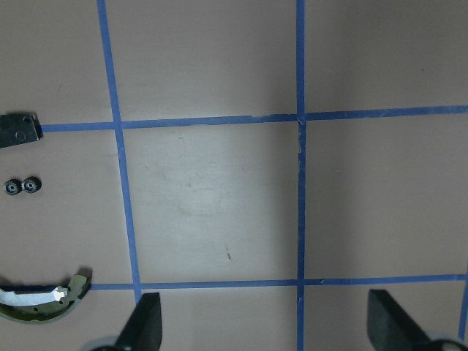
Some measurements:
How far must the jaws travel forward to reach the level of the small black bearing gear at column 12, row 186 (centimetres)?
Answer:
30.3 centimetres
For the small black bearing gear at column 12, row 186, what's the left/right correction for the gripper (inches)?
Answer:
12.6 inches left
